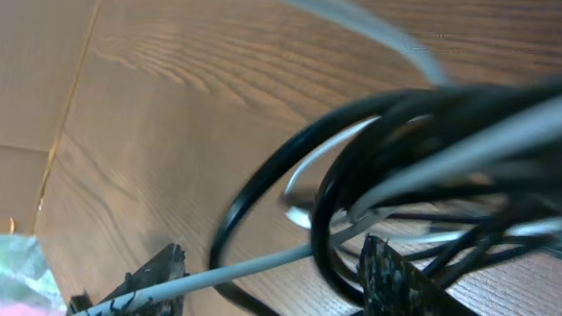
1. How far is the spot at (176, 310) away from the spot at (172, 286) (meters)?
Around 0.011 m, point to point.
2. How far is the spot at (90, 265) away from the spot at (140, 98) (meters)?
Around 0.295 m, point to point.
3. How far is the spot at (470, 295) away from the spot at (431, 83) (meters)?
Around 0.141 m, point to point.
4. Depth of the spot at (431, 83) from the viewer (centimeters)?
Close to 24.6 cm.
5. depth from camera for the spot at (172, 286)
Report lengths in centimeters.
8.2 cm from the camera.
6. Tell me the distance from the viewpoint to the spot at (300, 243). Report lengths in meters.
Close to 0.296 m.
